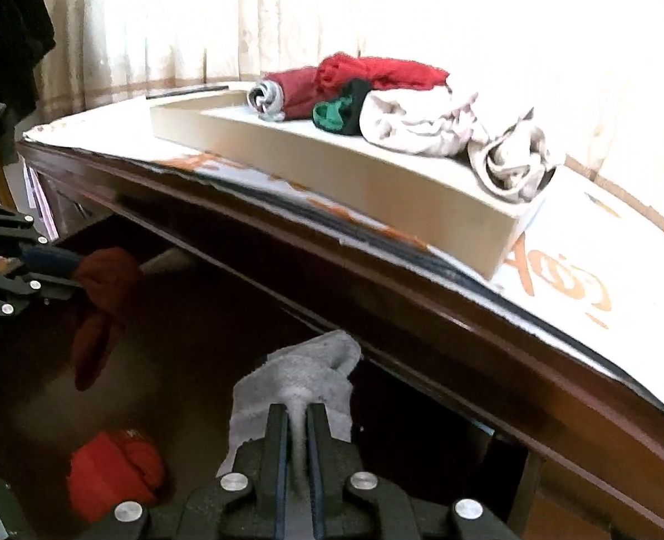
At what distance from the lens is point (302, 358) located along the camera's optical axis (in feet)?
0.416

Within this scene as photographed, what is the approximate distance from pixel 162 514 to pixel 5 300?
157mm

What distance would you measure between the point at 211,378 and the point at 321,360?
160 millimetres

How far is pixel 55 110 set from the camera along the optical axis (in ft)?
3.445

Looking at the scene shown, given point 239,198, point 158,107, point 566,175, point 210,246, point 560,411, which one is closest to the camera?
point 560,411

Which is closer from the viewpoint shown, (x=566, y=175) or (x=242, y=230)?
(x=242, y=230)

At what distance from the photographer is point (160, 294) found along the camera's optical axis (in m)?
0.320

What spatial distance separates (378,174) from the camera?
159mm

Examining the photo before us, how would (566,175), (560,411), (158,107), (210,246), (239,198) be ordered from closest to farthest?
(560,411)
(239,198)
(210,246)
(158,107)
(566,175)

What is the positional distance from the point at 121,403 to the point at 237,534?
217 mm

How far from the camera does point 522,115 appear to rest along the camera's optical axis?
239 millimetres

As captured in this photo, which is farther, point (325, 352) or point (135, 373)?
point (135, 373)

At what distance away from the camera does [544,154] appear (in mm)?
261

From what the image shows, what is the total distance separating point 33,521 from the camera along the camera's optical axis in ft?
0.377

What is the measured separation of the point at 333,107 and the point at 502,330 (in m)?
0.252

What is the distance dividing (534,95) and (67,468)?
78.2cm

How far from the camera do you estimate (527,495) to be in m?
0.130

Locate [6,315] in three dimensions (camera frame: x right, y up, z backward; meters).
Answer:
(-0.159, -0.014, -0.112)

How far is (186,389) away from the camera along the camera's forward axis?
0.238m

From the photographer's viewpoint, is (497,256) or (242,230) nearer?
(497,256)

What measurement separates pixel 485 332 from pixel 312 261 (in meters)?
0.085

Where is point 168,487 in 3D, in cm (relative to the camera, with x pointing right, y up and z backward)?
(-10.4, -13.8, -17.0)

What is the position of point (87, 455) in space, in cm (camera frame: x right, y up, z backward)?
(-15.1, -11.0, -14.9)
